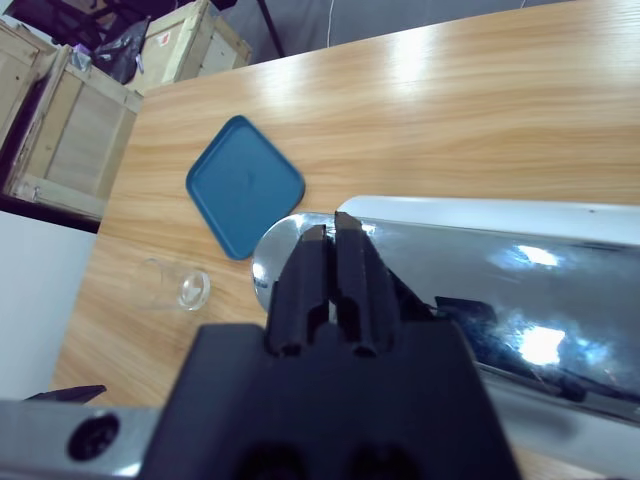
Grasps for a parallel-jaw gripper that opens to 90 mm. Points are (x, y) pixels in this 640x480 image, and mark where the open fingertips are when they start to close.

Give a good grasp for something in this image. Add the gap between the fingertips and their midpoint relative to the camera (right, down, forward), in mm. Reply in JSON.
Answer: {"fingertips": [[163, 314], [175, 258]], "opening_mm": 90, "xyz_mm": [-250, 51, 467]}

